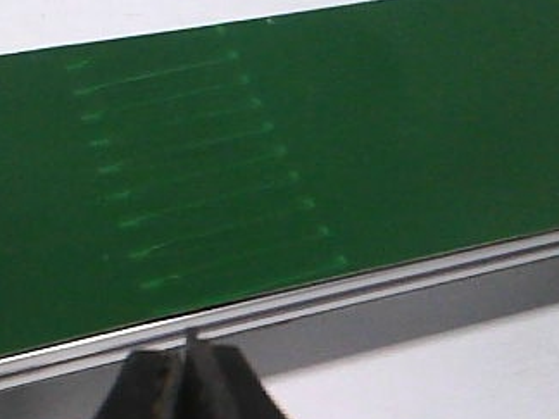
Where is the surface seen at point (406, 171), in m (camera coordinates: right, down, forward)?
(0.053, -0.016, 0.368)

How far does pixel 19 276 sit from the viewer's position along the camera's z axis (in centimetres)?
30.3

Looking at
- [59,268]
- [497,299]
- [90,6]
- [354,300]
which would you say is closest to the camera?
[59,268]

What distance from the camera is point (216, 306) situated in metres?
0.31

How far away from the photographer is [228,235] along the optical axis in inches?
13.06

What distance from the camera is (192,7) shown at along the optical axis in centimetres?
51.4

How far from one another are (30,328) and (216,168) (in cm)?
10.4

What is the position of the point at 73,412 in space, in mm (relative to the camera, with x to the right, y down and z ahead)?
(-85, 84, 342)

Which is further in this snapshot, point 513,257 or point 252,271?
point 513,257

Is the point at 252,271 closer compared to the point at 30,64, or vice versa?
the point at 252,271

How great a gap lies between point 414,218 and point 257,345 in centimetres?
9.1

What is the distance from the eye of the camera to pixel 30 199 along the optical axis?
0.33 metres

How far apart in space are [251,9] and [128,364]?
17.05 inches

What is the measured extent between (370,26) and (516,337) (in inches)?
6.41

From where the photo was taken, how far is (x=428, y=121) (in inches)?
15.33

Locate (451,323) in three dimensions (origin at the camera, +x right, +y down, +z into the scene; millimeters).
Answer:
(80, 53, 410)

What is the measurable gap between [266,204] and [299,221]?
0.59 inches

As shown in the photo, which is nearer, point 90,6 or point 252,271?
point 252,271

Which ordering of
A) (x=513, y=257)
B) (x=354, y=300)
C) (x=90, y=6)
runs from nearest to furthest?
(x=354, y=300) → (x=513, y=257) → (x=90, y=6)

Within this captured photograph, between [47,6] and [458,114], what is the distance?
0.825 feet

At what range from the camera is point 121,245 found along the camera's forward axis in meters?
0.32

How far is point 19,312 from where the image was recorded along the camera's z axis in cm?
29.5

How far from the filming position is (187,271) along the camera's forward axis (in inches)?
12.52
